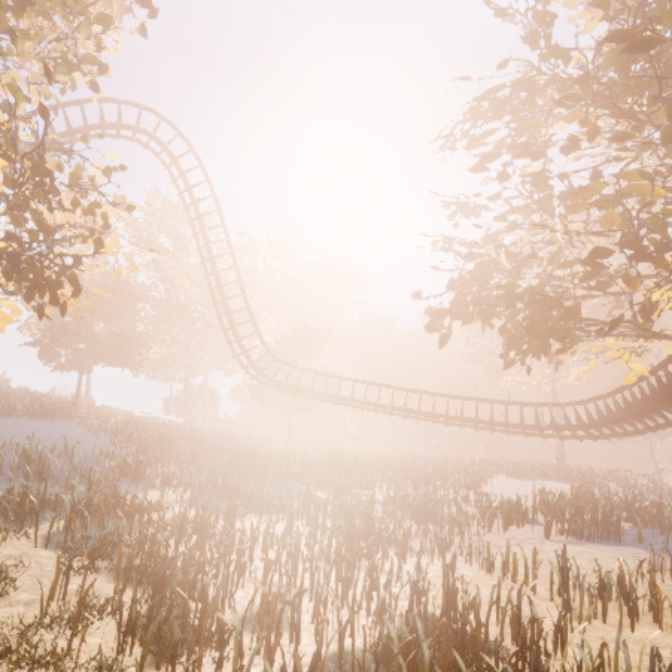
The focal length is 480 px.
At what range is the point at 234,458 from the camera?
2694cm

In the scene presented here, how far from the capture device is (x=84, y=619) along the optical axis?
8.49 metres

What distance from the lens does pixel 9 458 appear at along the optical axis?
20.1 m

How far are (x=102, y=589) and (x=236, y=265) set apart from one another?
22.3 meters

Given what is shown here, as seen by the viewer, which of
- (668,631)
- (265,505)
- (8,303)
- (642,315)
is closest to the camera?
(668,631)

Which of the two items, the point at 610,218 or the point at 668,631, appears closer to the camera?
the point at 610,218

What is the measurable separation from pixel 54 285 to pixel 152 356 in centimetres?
5161

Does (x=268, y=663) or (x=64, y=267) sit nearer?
(x=268, y=663)

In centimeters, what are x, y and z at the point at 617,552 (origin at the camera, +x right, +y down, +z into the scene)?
(989, 760, 1697)

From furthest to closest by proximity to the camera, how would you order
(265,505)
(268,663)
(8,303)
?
(265,505) > (8,303) > (268,663)

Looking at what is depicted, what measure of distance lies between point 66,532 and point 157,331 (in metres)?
42.9

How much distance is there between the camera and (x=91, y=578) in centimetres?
1045

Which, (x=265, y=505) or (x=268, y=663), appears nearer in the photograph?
(x=268, y=663)

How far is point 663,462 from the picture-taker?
7910 cm

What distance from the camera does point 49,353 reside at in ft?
130

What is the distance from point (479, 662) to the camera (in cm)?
730

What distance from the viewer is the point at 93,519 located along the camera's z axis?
573 inches

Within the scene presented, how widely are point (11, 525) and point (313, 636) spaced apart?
966cm

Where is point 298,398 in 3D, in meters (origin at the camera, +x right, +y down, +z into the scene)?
(-3.25, 5.39, 41.11)

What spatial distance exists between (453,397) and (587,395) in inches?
1854

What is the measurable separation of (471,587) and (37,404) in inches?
1517

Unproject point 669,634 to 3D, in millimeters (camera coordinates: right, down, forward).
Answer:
(7235, 6467, 10493)

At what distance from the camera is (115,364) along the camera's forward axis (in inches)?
1654
